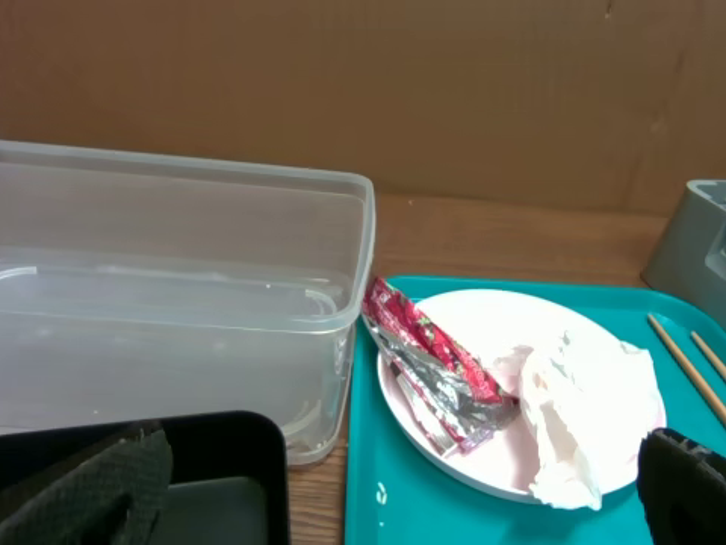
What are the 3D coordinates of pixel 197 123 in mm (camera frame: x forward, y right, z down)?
(595, -193, -175)

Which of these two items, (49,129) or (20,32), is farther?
(49,129)

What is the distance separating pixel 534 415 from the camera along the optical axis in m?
0.256

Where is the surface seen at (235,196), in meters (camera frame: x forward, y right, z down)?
(0.378, -0.095, -0.057)

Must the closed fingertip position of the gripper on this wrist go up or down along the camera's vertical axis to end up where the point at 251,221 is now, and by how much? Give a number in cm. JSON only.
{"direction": "up", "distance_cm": 7.3}

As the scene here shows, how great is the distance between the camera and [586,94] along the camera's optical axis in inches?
21.03

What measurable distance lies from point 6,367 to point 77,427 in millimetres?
54

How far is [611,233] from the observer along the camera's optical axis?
1.810ft

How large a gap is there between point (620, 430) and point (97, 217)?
1.318 ft

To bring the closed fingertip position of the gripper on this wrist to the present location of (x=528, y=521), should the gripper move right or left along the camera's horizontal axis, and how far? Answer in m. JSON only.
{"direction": "right", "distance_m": 0.080}

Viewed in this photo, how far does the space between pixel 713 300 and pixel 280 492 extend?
0.381m

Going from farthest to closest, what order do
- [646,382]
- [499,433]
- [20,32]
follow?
1. [20,32]
2. [646,382]
3. [499,433]

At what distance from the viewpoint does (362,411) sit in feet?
0.983

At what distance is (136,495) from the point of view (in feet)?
0.288

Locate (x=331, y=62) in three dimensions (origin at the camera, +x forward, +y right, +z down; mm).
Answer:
(542, -33, -229)

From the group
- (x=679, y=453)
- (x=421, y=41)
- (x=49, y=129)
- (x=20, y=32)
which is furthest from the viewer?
(x=49, y=129)

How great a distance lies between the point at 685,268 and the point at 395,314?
29.0 cm

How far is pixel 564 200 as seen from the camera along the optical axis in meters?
0.605

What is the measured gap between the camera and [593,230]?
1.825 ft

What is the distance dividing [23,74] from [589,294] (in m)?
0.651

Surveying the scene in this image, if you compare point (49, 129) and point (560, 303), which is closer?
point (560, 303)

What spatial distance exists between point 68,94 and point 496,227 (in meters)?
0.514

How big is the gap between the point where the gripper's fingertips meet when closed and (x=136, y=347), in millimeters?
184

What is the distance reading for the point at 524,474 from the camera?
265mm

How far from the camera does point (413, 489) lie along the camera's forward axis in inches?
10.46

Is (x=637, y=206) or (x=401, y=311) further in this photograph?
(x=637, y=206)

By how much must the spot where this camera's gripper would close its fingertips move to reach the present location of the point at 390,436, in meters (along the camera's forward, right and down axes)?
(0.199, 0.010, 0.065)
